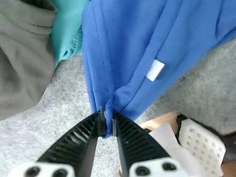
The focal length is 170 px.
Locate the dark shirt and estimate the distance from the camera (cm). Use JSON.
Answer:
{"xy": [22, 62], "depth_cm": 14.0}

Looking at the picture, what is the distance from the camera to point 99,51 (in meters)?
0.13

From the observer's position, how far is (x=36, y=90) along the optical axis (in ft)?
0.54

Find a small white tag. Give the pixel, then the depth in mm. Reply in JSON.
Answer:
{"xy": [155, 70], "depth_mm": 136}

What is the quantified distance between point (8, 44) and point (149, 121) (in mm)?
166

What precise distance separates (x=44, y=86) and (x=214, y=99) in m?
0.19

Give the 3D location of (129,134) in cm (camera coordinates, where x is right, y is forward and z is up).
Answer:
(0.9, 10.1, -2.8)

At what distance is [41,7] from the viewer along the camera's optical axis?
0.13m

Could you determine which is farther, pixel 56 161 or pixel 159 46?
pixel 159 46

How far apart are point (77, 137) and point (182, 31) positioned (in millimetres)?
112

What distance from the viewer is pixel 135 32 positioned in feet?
0.44

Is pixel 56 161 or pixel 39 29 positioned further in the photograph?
pixel 39 29

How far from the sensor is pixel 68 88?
0.20 m

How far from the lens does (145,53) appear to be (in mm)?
137

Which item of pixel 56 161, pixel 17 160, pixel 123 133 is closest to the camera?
pixel 56 161

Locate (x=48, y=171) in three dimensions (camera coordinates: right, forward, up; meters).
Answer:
(-0.028, 0.071, -0.035)

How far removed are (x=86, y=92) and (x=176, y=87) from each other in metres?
0.11

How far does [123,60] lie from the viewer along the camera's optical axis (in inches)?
5.51

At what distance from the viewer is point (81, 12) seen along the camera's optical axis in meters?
0.15
